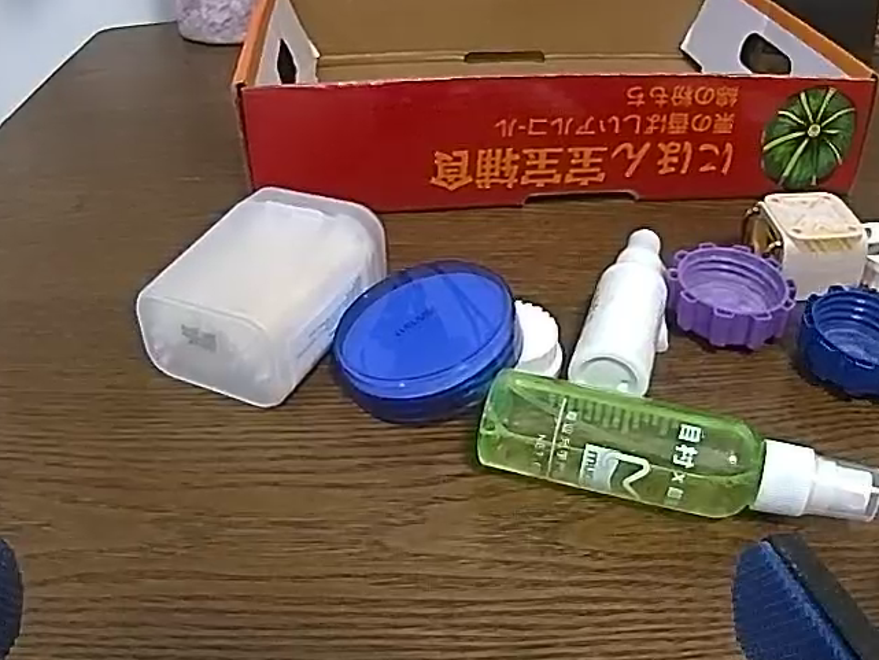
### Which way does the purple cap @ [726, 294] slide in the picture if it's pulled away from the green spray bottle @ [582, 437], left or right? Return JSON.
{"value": "right"}

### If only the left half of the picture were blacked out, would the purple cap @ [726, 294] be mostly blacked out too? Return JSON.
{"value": "no"}

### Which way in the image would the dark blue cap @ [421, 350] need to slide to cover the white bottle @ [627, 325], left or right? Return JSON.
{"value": "right"}

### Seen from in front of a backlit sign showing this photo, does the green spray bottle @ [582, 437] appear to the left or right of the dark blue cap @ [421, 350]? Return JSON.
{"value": "right"}

